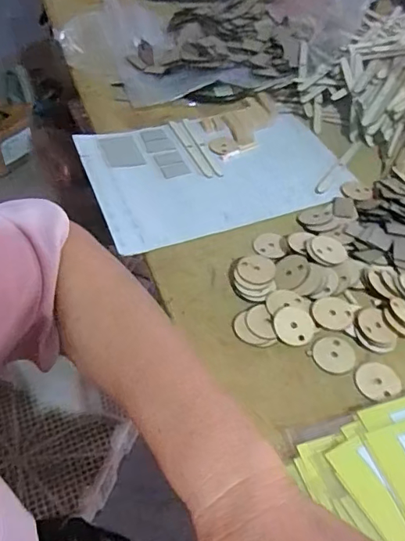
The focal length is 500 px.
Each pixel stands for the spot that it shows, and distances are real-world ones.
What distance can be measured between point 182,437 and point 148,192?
13.47 inches

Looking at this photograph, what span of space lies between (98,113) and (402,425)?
569mm

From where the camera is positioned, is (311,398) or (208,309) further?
(208,309)

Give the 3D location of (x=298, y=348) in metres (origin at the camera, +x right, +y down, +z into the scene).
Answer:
(0.080, 0.065, 0.413)

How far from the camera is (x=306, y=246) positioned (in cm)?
47.1

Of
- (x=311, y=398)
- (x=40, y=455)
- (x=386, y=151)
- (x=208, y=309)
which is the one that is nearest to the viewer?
(x=311, y=398)

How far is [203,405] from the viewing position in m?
0.277

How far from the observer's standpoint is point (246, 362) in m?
0.410

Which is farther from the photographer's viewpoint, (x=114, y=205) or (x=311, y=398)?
(x=114, y=205)

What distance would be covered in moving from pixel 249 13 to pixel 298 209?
453 mm

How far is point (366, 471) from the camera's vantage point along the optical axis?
0.338 metres

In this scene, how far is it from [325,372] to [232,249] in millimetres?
156

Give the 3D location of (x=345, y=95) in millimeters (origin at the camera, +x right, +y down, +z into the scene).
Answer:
(189, -232, 655)

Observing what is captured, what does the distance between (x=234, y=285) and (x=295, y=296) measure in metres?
0.057

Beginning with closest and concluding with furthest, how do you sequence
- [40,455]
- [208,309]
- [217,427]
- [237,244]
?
[217,427] → [208,309] → [237,244] → [40,455]

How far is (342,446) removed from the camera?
35.0 centimetres

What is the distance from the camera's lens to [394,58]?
0.668 metres

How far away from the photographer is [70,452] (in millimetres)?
1135

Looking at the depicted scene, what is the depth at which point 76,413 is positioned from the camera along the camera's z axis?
1.179 m

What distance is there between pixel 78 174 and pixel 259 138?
53.47 inches

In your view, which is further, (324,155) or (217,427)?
(324,155)

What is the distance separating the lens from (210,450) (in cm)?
26.1

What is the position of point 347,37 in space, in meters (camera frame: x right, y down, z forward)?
(0.207, -0.331, 0.706)
